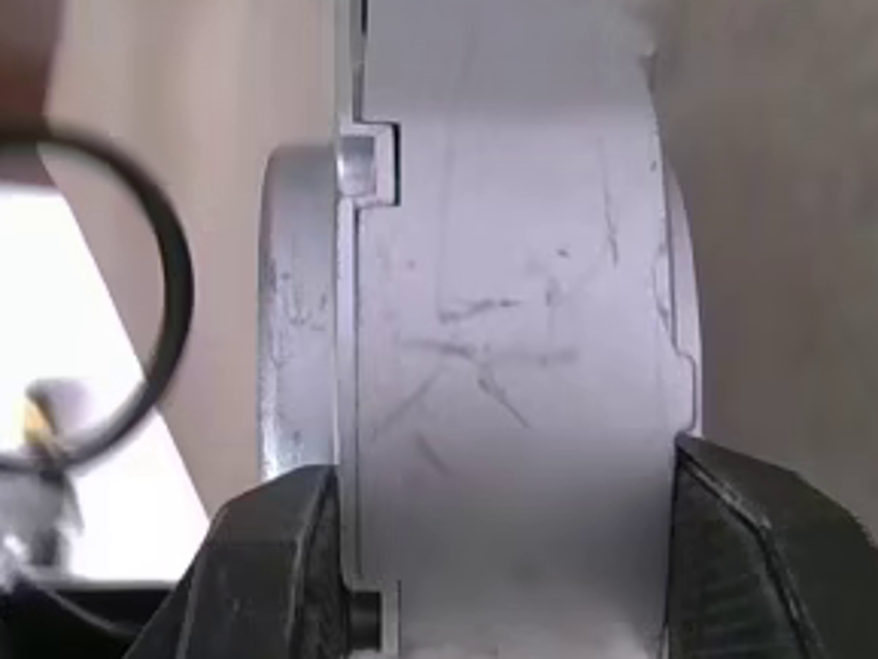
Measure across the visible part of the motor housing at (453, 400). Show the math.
Physical size: about 3.6 cm
Edges: (262, 400), (700, 400)
Size in pixels = 700 - 262 = 438 px
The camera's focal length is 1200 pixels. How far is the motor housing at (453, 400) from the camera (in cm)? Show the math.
Depth = focal length * physical size / size in pixels = 1200 * 3.6 / 438 = 9.9 cm
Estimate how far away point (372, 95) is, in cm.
10.2
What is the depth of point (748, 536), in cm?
7.7
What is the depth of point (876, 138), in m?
0.123
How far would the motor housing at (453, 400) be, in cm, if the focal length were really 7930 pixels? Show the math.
Depth = focal length * physical size / size in pixels = 7930 * 3.6 / 438 = 65.2 cm
